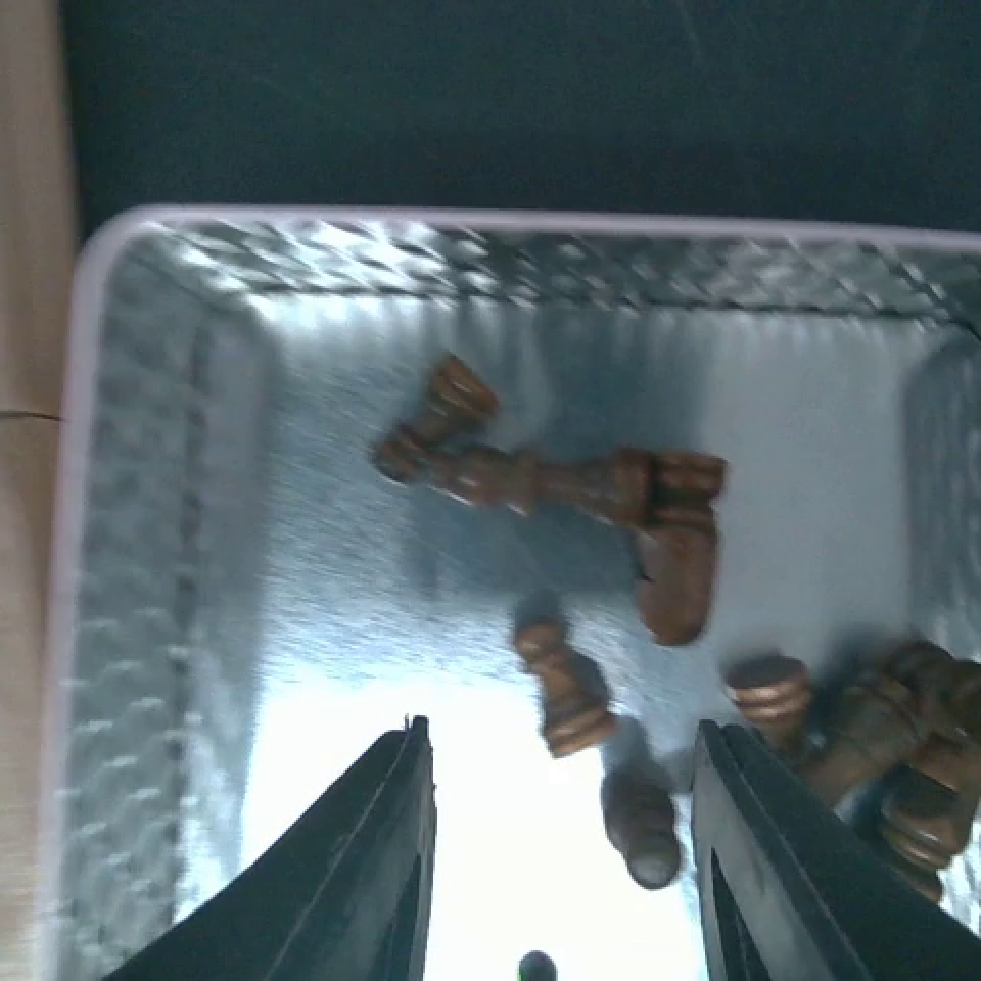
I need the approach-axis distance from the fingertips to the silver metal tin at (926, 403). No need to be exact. ~4 in
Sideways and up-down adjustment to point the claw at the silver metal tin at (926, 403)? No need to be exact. 3 in to the right, then 1 in up
